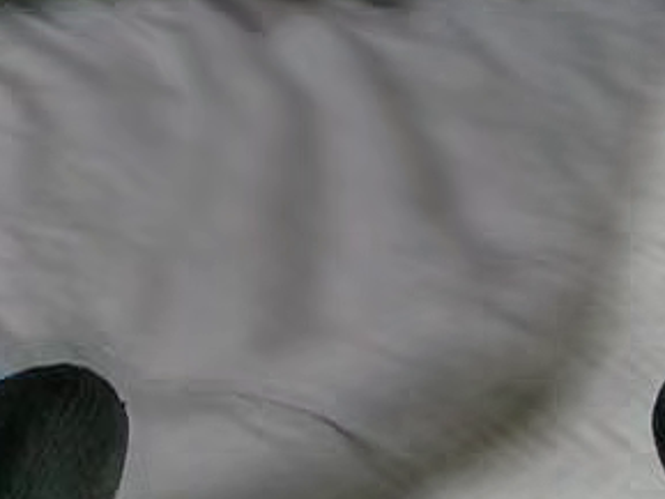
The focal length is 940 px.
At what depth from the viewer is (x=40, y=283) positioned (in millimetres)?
687

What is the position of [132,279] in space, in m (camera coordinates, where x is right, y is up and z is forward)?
(-0.141, -0.023, 0.668)

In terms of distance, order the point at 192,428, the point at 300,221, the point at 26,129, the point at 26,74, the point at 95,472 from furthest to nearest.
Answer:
the point at 26,74 > the point at 26,129 > the point at 300,221 > the point at 192,428 > the point at 95,472

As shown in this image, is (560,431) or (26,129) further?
(26,129)

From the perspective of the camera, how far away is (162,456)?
426 mm

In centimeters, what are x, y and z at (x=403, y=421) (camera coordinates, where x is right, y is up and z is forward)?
(3.4, -8.1, 43.4)

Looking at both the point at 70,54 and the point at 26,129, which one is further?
the point at 70,54

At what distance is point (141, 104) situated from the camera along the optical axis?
2.983 feet

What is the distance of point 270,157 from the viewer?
30.63 inches

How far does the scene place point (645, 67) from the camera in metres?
0.81

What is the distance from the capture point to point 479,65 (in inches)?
33.15

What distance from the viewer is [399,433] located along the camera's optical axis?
0.43m

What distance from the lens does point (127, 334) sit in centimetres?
60.3

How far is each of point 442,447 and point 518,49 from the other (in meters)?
0.50

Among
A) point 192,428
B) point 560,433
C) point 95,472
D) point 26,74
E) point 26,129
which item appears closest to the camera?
point 95,472

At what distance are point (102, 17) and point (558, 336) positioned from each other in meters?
0.78

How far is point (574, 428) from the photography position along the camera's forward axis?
19.34 inches

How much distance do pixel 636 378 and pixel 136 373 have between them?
28.8cm

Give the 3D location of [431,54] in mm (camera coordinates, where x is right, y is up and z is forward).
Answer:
(91, 177, 881)

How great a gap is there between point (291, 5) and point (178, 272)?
1.530ft

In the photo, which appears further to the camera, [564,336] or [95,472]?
[564,336]

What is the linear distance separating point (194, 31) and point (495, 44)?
1.101 feet

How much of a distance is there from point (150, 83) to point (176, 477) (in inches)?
23.68
